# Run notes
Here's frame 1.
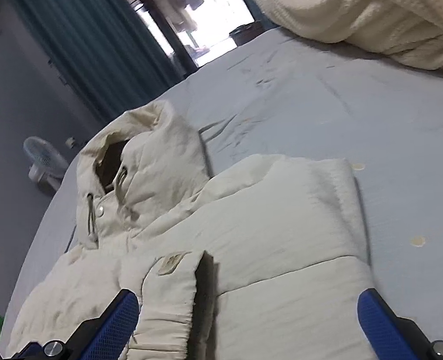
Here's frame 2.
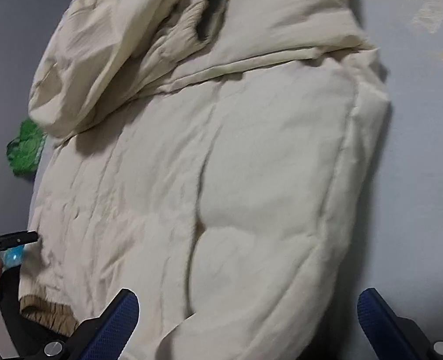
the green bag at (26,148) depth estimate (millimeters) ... 1240
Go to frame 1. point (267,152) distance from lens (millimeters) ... 378
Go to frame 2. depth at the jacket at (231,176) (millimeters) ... 157
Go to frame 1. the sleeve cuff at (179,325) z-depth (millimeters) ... 146
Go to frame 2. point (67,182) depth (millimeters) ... 352
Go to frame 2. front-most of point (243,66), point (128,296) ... point (128,296)
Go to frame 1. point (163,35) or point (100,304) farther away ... point (163,35)
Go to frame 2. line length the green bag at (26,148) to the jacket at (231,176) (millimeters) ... 1576
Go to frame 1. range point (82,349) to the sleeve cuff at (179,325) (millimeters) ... 91
